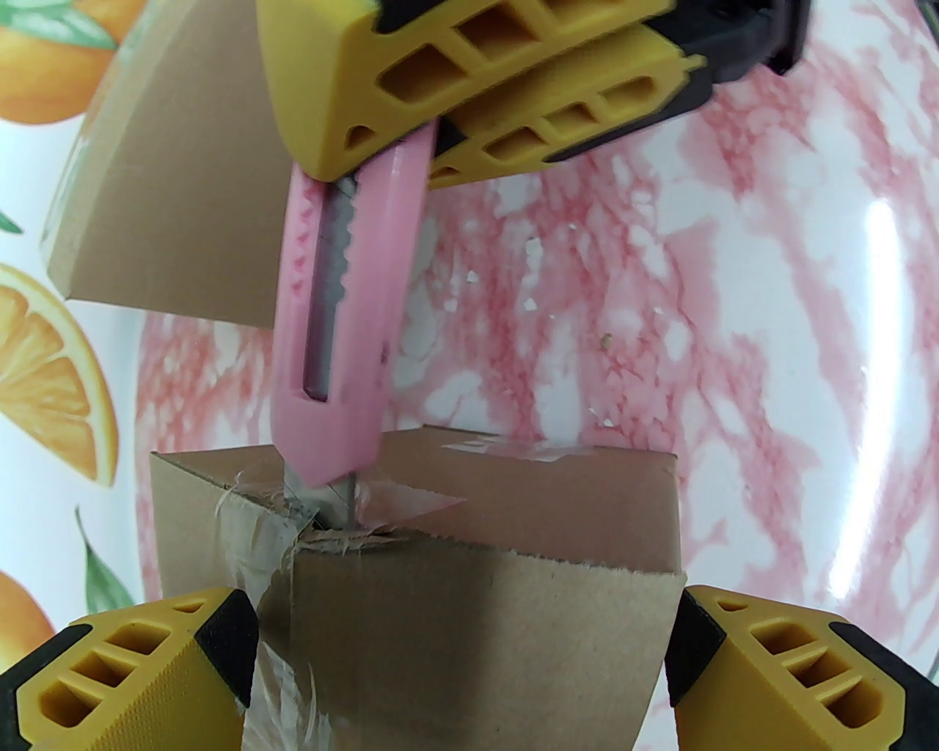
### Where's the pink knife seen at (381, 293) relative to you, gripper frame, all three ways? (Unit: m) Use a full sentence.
In the end effector's own frame, reaching the pink knife seen at (381, 293) takes a move of 0.006 metres left, 0.060 metres up and 0.011 metres forward.

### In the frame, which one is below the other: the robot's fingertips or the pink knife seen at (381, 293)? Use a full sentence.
The robot's fingertips appear below the pink knife seen at (381, 293) in the frame.

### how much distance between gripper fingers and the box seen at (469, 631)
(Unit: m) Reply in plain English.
Distance from the fingertips to the box seen at (469, 631): 0.013 metres.

